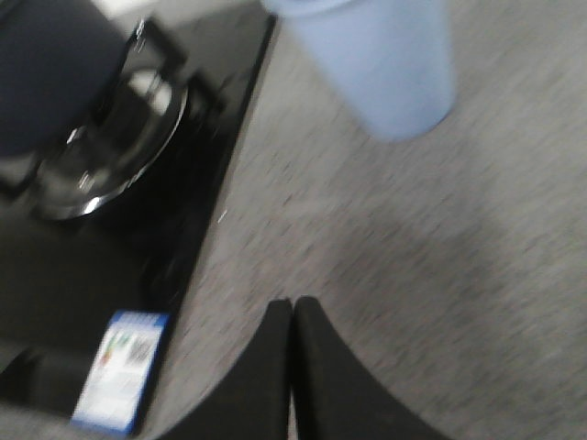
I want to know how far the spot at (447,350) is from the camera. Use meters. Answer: Approximately 0.193 m.
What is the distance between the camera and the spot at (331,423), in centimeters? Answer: The depth is 6.4 cm.
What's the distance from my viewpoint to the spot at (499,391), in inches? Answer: That's 6.9 in.
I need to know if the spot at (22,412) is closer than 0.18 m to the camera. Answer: no
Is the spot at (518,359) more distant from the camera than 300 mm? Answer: no
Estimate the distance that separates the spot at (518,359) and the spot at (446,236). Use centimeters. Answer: Roughly 6.4 cm in a straight line.
